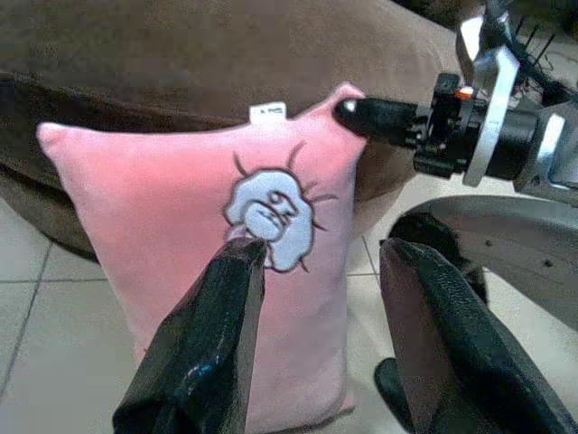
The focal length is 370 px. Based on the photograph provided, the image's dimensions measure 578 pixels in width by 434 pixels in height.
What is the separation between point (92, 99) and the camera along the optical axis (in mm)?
318

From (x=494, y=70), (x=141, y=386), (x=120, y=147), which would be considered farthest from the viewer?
(x=120, y=147)

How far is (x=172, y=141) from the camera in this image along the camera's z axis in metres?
0.281

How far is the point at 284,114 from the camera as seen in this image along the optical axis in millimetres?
327

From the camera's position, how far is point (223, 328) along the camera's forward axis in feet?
0.206

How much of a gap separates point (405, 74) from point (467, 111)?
168 millimetres

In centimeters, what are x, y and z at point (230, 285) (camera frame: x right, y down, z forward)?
(-1.2, 1.3, 7.1)

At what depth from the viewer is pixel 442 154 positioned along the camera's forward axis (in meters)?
0.254

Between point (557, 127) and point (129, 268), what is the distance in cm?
33.5

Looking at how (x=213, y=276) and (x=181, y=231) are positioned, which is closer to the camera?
(x=213, y=276)

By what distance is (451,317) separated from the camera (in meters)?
0.065

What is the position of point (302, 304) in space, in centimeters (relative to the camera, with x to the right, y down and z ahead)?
(0.7, 7.9, 33.5)

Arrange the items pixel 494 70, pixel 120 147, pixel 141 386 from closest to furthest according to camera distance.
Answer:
pixel 141 386 → pixel 494 70 → pixel 120 147

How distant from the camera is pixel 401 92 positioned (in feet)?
1.230

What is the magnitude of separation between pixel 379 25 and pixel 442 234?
0.794 ft

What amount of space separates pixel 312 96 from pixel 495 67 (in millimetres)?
156

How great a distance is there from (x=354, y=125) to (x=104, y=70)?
21.5cm

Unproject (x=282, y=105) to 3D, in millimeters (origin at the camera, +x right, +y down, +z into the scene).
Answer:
(-10, -99, 323)

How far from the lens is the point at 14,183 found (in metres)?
0.508

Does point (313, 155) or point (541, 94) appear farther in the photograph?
point (313, 155)

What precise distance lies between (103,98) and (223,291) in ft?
1.029

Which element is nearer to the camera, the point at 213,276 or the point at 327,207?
the point at 213,276

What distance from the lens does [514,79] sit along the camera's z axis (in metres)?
0.219
